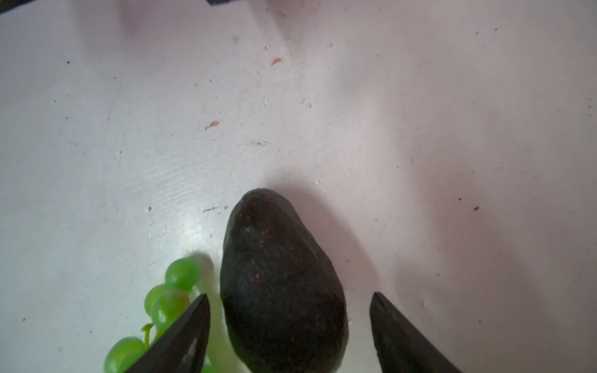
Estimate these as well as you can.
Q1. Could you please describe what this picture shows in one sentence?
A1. A dark avocado and some green grapes lie on a scuffed, pale surface, with the dark fingers of a gripper at the bottom edge.

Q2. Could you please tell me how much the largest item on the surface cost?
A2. I'm sorry, but I can't tell its price from a photo.

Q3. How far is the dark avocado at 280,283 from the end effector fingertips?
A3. 0.7 in

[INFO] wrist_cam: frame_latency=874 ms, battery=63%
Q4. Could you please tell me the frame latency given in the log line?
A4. It is 874 ms.

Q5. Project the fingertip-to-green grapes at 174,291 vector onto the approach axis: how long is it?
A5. 0.6 in

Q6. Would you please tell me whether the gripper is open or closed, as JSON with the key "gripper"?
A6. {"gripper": "open"}

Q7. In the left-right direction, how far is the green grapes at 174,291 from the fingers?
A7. 2.4 in left

